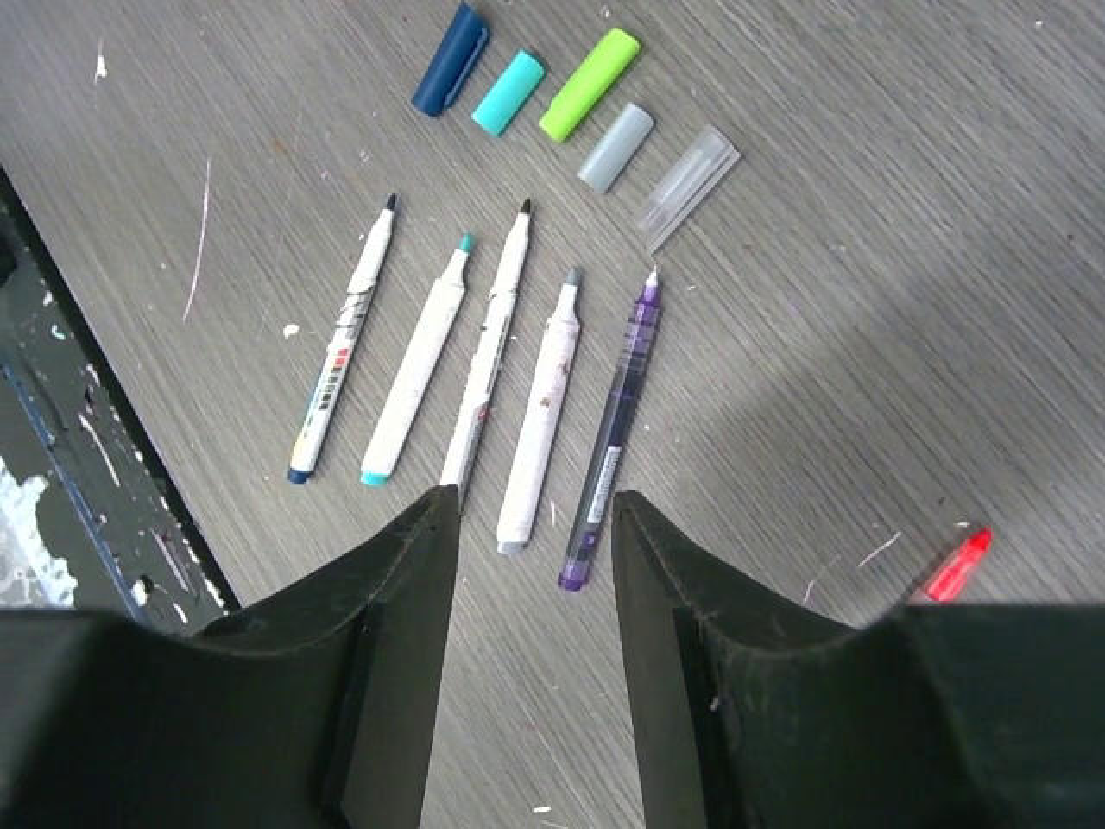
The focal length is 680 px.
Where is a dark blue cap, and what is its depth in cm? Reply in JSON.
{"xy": [467, 38], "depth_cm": 25.3}
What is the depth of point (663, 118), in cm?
23.4
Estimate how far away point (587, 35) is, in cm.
24.3
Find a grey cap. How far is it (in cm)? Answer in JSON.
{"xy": [627, 133], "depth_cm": 23.1}
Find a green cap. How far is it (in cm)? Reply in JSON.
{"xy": [618, 47], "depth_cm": 22.8}
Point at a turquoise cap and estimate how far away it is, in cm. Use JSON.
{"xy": [515, 85], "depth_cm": 24.7}
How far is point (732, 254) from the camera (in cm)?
22.8
